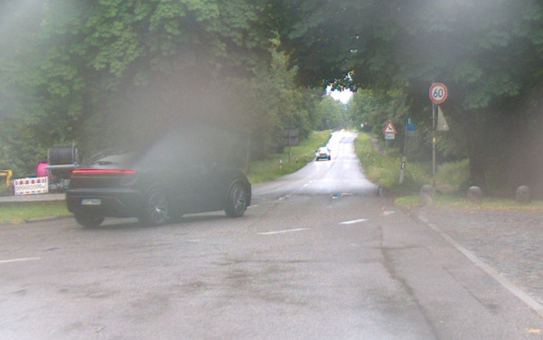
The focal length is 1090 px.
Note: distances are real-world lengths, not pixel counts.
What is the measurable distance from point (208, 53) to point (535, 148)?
20.7 m

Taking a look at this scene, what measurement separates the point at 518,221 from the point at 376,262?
25.3 ft

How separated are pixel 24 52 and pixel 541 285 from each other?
1227 inches

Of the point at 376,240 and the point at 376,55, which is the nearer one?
the point at 376,240

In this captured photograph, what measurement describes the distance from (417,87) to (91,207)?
1994 cm

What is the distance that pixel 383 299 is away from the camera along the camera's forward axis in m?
10.6

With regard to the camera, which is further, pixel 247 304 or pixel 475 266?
pixel 475 266

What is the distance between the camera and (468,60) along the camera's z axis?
112ft

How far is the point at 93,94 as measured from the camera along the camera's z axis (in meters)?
36.9

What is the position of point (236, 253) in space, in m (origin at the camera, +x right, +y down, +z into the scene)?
(-0.49, 1.13, 15.67)

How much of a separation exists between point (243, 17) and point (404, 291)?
86.1 feet

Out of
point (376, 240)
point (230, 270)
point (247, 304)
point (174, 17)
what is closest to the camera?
point (247, 304)

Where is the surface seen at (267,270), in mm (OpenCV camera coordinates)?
(-36, 1167, 13373)

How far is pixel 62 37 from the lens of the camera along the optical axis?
3705 cm

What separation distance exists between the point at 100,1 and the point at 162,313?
26109mm

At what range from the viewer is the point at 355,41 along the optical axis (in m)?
36.2

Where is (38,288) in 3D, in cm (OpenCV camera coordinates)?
(-268, 130, 1298)

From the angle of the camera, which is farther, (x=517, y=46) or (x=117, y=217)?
(x=517, y=46)

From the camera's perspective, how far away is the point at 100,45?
35.6m

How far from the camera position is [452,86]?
39617 millimetres

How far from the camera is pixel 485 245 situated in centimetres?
1671

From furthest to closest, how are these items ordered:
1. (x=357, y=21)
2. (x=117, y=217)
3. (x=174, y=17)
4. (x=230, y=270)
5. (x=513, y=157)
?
1. (x=513, y=157)
2. (x=357, y=21)
3. (x=174, y=17)
4. (x=117, y=217)
5. (x=230, y=270)

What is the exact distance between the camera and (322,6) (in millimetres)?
36940
